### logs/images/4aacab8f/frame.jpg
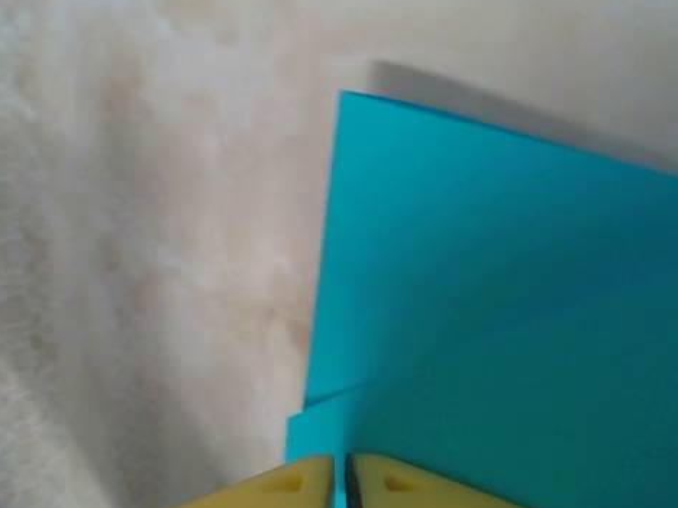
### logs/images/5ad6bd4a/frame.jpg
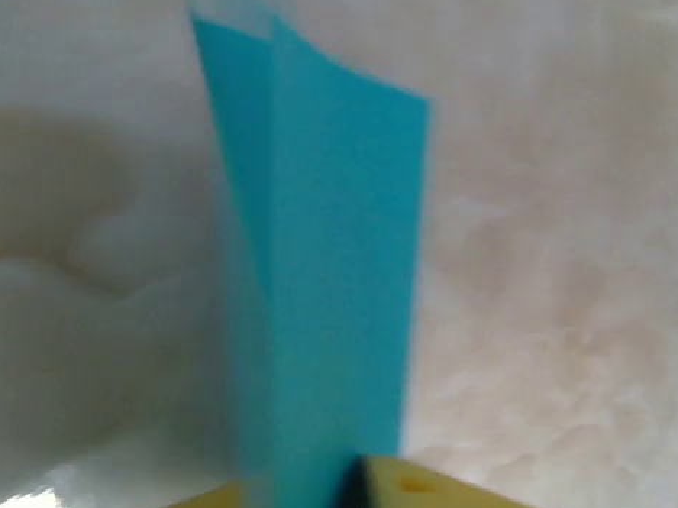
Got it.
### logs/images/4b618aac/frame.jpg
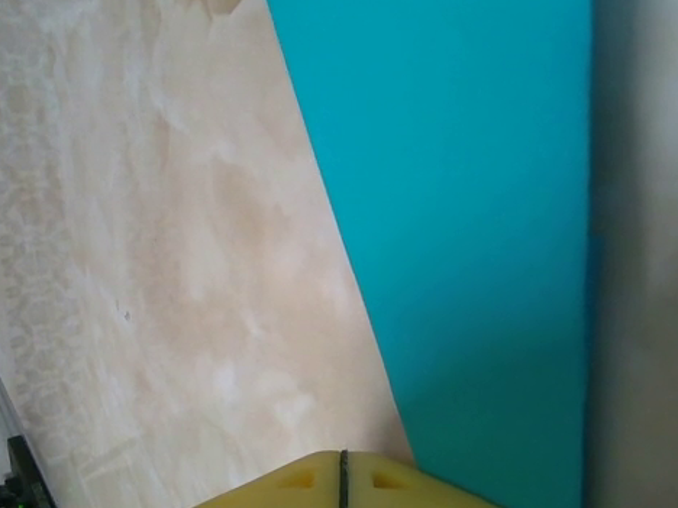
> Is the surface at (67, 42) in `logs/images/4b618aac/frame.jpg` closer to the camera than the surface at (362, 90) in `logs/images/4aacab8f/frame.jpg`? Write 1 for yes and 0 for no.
0
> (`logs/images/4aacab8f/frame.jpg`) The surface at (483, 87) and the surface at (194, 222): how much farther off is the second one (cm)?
about 6.0 centimeters
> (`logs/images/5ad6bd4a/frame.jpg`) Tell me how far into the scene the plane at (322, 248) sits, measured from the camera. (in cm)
about 11.6 centimeters
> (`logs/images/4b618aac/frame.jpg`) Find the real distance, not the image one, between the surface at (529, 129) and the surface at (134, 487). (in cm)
about 20.9 centimeters
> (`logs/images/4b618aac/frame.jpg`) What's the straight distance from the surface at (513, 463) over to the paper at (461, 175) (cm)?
about 3.7 centimeters
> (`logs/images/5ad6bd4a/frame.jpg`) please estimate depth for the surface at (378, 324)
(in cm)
about 12.9 centimeters
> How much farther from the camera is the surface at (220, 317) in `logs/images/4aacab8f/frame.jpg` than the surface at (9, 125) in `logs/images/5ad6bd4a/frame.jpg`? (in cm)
4.3 centimeters
